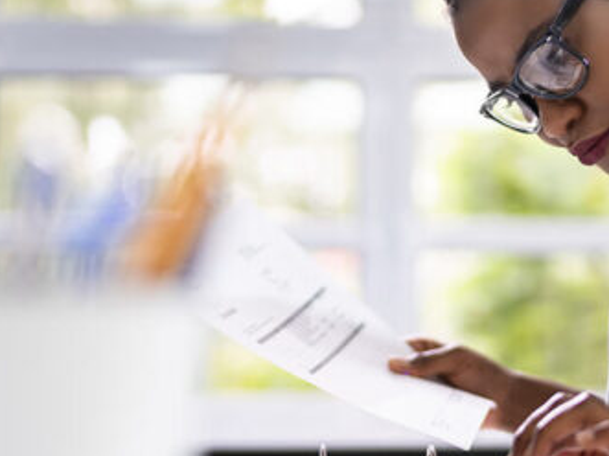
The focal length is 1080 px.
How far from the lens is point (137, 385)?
297 millimetres

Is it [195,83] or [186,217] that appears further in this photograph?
[195,83]

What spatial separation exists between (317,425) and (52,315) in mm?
2781

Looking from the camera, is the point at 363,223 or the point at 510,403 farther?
the point at 363,223

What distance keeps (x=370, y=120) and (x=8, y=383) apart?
2.91m

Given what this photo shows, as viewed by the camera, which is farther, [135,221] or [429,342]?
[429,342]

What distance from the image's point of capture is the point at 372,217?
3103 millimetres

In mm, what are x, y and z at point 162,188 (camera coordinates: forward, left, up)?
(304, 39, 11)

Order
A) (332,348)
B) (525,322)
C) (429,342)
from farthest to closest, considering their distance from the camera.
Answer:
(525,322) > (429,342) > (332,348)

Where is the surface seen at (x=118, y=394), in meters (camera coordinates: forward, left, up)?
(0.29, 0.05, -0.05)

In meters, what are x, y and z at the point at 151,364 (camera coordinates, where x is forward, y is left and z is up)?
(0.30, 0.04, -0.04)

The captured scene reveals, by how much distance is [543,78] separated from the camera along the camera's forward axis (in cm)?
107

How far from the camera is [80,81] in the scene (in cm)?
320

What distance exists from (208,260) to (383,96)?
9.51ft

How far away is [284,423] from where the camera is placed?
3019 mm

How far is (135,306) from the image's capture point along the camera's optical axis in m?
0.29

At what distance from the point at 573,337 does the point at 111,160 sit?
288 centimetres

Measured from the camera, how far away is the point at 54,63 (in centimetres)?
318

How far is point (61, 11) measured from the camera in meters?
3.23

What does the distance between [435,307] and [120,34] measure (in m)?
1.21

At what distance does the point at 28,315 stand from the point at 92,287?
2cm

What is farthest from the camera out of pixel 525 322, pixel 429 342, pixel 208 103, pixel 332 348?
pixel 525 322

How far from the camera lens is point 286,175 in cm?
314
